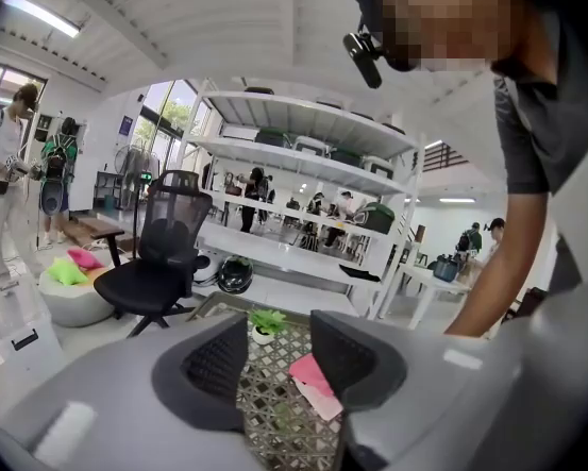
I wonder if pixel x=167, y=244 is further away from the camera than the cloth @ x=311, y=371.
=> yes
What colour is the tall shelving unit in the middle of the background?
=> White
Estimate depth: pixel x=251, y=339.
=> ~16.7 in
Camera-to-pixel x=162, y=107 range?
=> ~119.4 in
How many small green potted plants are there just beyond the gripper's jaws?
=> One
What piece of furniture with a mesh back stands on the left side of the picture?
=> It is a black office chair.
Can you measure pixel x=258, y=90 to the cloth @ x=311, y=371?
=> ~73.1 in
